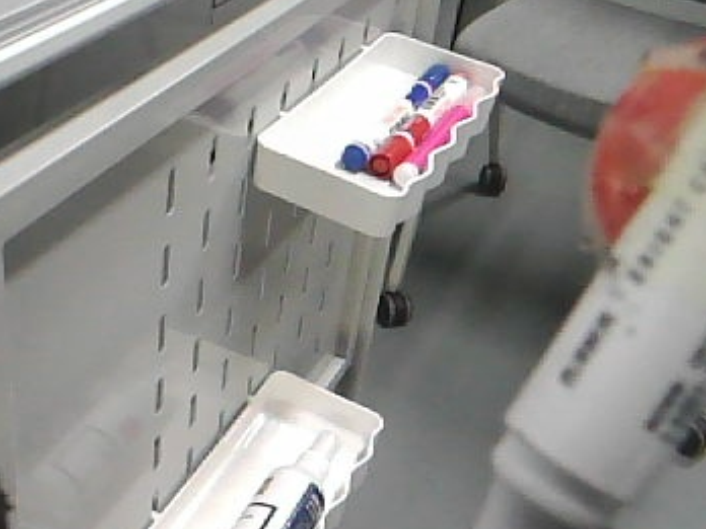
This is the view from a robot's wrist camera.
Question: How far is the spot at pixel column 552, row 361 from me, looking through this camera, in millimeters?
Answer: Approximately 104 mm

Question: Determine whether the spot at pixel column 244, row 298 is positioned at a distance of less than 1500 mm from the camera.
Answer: Yes

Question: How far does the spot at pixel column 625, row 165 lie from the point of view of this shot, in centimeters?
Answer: Approximately 11.1 cm

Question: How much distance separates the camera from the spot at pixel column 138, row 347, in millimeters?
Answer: Approximately 484 mm

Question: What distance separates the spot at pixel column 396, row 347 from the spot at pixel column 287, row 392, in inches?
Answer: Approximately 33.8 in

